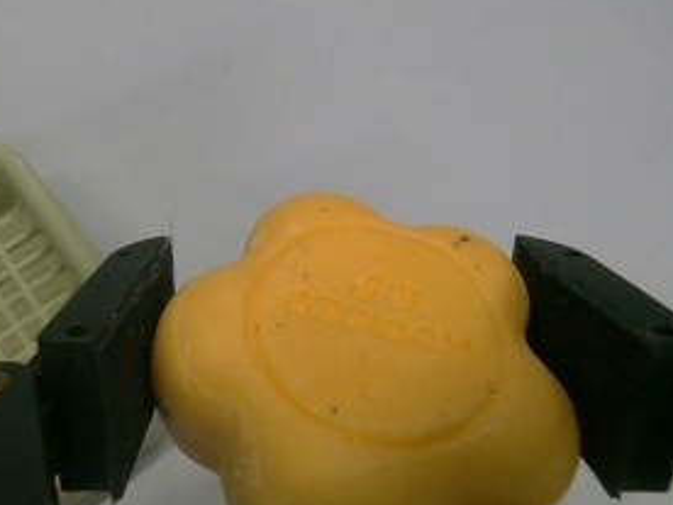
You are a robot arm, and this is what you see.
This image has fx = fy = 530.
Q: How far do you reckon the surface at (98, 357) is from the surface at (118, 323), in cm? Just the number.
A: 0.7
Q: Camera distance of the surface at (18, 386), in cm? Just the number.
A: 6.2
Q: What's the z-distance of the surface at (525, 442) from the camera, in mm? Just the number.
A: 72
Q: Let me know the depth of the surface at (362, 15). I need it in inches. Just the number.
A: 10.6
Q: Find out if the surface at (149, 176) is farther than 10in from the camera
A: nope
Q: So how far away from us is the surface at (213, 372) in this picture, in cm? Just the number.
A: 7.1
